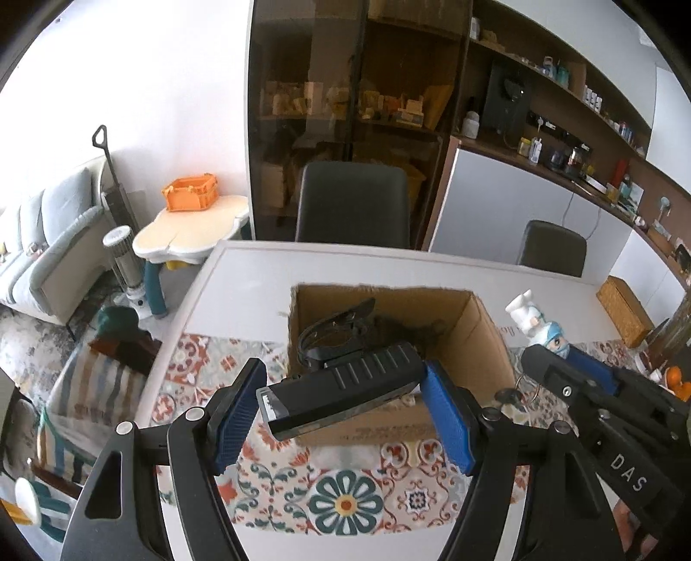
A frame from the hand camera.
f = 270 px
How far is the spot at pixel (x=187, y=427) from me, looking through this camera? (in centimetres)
6.6 centimetres

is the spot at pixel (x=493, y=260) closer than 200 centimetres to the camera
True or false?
true

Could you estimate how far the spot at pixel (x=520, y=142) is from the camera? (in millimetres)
1040 millimetres

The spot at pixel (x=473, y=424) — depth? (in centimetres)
7.0 centimetres

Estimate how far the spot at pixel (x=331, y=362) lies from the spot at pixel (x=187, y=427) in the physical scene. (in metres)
0.067 metres

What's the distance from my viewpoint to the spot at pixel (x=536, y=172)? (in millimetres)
851 millimetres

